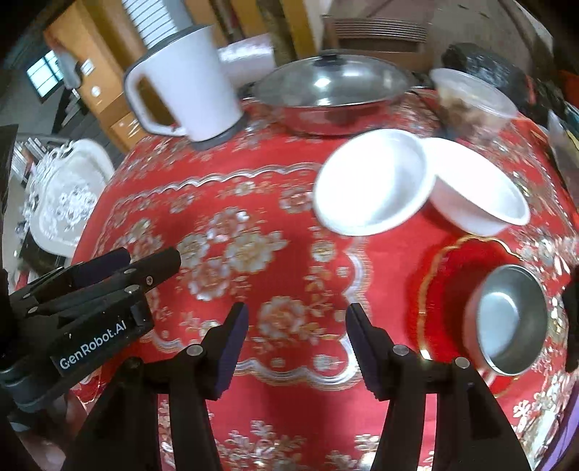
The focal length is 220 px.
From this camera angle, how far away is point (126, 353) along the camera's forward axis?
23.2cm

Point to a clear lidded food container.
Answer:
(470, 101)

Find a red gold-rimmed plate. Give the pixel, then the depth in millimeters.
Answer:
(442, 283), 181 millimeters

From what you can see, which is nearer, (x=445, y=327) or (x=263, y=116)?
(x=445, y=327)

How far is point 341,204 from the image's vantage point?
0.238m

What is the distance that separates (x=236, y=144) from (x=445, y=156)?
13.46 inches

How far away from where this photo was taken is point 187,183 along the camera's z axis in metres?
0.351

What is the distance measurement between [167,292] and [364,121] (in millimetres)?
355

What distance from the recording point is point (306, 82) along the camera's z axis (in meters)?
0.355

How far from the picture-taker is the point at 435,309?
0.579ft

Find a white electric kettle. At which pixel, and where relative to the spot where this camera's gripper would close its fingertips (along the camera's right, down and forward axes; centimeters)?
[188,83], offset (-18.0, -31.3, 13.5)

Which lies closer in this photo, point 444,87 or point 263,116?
point 444,87

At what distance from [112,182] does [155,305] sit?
530mm

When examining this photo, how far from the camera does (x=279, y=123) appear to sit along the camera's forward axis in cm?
37.0

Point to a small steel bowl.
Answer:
(510, 319)

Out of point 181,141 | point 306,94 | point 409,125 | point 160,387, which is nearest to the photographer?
point 160,387

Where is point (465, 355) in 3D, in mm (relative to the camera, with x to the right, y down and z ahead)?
(164, 102, 150)

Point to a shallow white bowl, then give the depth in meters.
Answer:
(373, 181), 0.242 meters

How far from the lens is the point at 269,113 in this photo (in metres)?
0.401

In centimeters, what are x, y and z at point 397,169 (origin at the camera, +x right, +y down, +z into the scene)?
(11.4, -9.0, 22.0)

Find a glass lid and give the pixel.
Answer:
(333, 91)

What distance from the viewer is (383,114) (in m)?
0.257

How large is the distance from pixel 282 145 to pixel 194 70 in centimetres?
20.8
